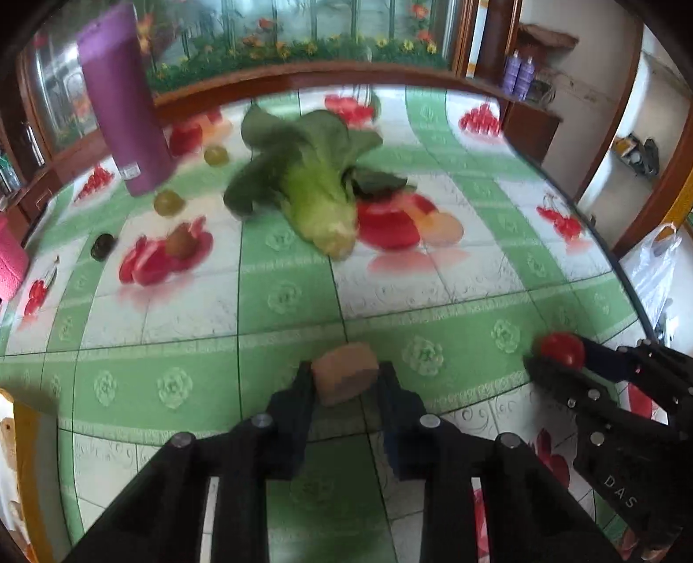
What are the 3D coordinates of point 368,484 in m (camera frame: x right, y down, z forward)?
(0.010, 0.090, 0.095)

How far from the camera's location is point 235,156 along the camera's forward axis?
25.4cm

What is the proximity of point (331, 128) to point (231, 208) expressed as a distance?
0.277 ft

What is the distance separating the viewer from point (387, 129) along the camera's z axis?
0.29 metres

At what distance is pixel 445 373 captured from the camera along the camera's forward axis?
12.9 cm

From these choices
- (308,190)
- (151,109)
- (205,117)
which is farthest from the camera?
(205,117)

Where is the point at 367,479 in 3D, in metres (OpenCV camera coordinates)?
(0.010, 0.088, 0.097)

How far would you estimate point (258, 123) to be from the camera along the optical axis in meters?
0.14

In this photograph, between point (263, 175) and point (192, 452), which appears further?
point (263, 175)

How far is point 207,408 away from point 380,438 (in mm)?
86

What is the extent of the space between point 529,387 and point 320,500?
0.422ft

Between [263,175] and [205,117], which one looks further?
[205,117]

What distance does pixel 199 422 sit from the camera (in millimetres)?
106

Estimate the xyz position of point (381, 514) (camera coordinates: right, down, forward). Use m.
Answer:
(0.016, 0.103, 0.086)

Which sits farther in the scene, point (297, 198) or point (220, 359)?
point (297, 198)

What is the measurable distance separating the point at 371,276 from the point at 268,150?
0.10 meters

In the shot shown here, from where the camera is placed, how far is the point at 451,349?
0.450ft

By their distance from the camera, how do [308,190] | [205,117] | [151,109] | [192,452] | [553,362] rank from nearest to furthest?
[192,452] < [553,362] < [308,190] < [151,109] < [205,117]

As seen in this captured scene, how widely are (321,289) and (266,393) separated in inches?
2.63

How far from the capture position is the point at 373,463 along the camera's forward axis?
10.2cm

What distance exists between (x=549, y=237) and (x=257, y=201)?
0.26 metres

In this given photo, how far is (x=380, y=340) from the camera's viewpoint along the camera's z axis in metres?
0.14

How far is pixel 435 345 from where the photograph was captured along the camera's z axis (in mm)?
138
